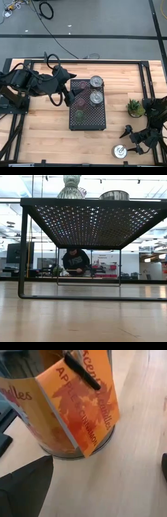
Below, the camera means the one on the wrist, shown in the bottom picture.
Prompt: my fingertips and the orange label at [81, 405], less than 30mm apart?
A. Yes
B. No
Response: B.

